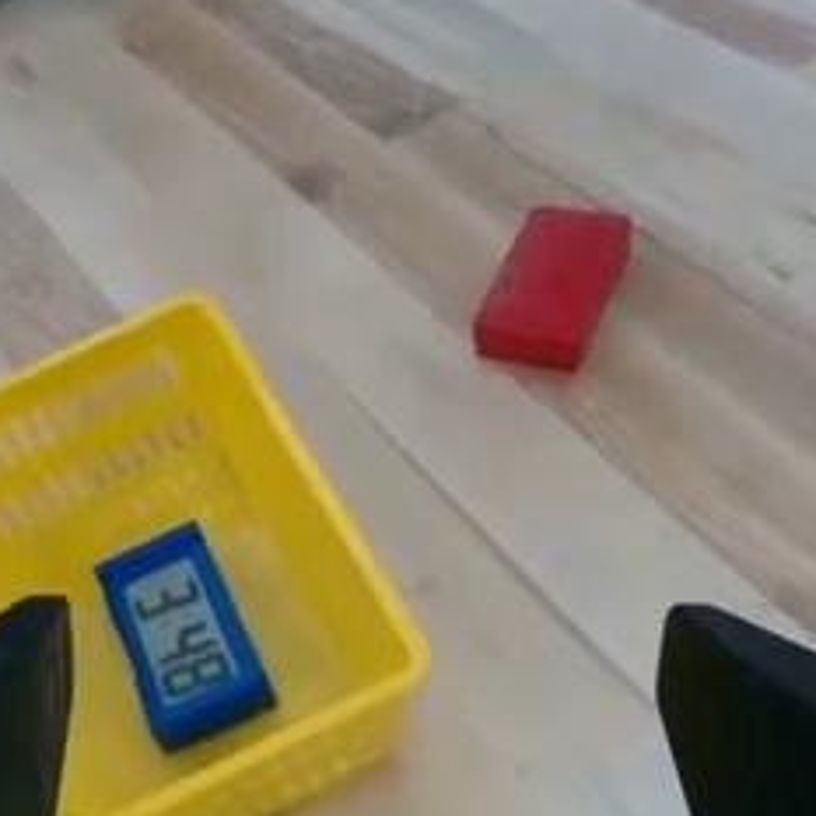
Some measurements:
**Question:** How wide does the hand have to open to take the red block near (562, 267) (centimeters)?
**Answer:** 4 centimetres.

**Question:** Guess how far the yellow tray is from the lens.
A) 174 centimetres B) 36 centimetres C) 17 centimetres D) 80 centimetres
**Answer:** B) 36 centimetres

